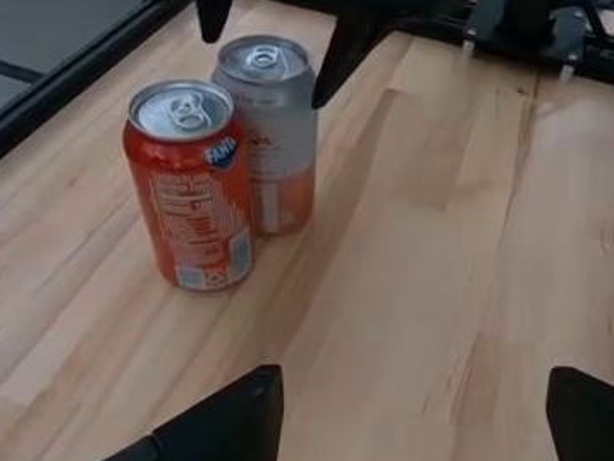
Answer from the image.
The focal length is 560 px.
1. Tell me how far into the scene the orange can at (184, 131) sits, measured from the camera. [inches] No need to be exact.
11
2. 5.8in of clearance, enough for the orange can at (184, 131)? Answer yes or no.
Yes.
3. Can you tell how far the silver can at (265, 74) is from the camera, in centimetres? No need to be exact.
32
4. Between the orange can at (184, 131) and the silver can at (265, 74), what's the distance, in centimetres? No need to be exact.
7
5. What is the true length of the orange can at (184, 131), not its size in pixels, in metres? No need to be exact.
0.12
